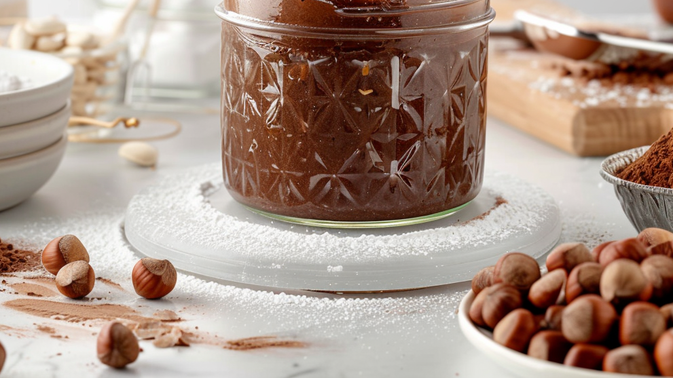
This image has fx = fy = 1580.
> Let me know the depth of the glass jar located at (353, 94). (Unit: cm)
~53 cm
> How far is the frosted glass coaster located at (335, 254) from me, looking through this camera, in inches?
~21 in
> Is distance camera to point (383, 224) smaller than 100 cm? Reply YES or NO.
YES
